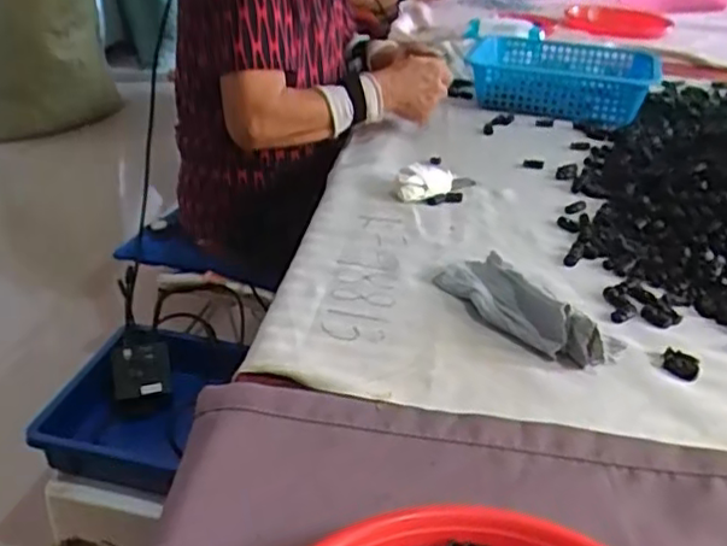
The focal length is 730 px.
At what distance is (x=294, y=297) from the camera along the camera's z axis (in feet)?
2.183

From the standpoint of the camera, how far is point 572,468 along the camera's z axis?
1.659 ft

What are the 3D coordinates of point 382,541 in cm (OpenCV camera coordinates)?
(1.1, 15.4, 41.8)

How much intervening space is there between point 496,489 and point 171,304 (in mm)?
730

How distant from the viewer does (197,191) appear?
1092mm

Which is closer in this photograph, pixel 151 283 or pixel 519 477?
pixel 519 477

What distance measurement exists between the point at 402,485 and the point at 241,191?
2.233 ft

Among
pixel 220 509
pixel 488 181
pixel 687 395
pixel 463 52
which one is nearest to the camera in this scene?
pixel 220 509

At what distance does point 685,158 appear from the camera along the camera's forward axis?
35.28 inches

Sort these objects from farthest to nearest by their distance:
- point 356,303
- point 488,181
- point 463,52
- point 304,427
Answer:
point 463,52 > point 488,181 > point 356,303 > point 304,427

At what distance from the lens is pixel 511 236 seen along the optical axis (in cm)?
78.7

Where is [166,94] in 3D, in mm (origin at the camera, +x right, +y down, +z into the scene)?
(-732, -665, 2713)

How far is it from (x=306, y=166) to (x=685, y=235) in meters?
0.534

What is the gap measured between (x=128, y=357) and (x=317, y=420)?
0.529 m

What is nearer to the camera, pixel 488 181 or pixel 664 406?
pixel 664 406

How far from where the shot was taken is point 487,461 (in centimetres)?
50.9

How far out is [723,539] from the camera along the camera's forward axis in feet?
1.495

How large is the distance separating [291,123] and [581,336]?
521 mm

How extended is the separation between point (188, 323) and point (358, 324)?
0.551 m

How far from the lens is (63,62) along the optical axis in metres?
2.145

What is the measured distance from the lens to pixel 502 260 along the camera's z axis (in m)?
0.710

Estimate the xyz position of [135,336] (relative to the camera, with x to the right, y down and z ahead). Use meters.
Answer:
(-0.324, 0.091, 1.036)

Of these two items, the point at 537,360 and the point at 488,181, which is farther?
the point at 488,181
